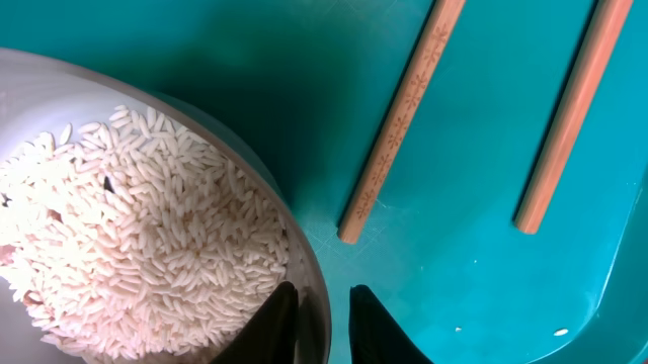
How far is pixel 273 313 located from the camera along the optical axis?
73mm

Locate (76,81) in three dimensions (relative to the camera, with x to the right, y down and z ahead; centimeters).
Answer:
(-6.7, -2.7, 8.7)

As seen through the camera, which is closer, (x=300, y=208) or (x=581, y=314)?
(x=300, y=208)

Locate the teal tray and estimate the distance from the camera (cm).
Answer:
(476, 283), 13.3 cm

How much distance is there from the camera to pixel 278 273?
0.10 meters

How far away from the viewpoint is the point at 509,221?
0.405 feet

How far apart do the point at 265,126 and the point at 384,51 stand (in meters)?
0.04

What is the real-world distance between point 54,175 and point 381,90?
100mm

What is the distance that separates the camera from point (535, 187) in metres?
0.12

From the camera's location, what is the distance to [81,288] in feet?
0.33

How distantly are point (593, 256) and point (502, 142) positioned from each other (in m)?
0.07

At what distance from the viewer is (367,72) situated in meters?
0.10

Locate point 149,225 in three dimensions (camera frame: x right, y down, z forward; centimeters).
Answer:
(-5.1, 1.3, 9.6)

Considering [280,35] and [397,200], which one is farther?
[397,200]

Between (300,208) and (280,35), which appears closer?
(280,35)

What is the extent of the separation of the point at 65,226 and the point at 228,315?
56mm

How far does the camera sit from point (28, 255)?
100mm

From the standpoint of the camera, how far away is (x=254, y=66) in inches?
3.83
